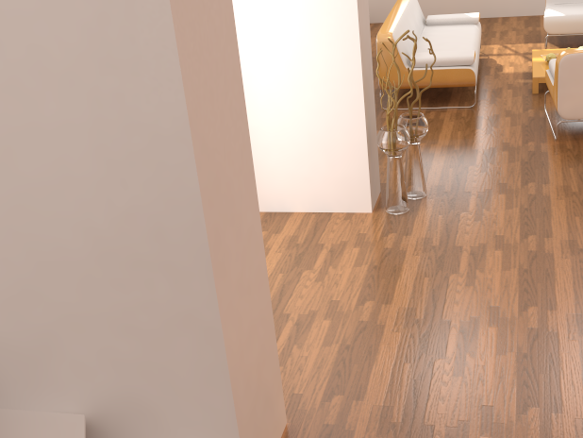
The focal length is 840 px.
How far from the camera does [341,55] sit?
488 cm

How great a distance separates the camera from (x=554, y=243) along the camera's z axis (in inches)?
182

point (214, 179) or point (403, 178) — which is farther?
point (403, 178)

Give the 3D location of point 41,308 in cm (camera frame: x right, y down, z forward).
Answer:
(-83, 30, 282)

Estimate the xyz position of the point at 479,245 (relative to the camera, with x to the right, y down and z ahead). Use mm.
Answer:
(1059, 151, 4676)

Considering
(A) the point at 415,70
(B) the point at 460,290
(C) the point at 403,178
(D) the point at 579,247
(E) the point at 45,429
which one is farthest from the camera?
(A) the point at 415,70

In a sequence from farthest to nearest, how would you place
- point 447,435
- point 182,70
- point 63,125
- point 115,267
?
1. point 447,435
2. point 115,267
3. point 63,125
4. point 182,70

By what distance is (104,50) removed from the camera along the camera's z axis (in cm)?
237

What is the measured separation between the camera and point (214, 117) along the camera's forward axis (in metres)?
2.59

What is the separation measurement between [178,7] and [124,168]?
1.68 ft

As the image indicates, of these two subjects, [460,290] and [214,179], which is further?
[460,290]

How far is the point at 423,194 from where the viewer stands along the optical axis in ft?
17.6

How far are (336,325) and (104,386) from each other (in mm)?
1450

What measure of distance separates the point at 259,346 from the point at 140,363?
0.46 m

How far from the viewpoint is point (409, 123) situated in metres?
5.15

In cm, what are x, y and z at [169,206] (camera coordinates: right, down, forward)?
(-37, -4, 253)

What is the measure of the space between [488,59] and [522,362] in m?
5.41

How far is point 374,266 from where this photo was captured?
15.0 ft

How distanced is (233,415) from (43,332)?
70cm

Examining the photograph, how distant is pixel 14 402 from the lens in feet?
9.97

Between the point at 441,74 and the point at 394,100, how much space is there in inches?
86.6

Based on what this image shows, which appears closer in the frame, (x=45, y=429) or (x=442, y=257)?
(x=45, y=429)

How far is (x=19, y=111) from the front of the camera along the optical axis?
2.52 meters
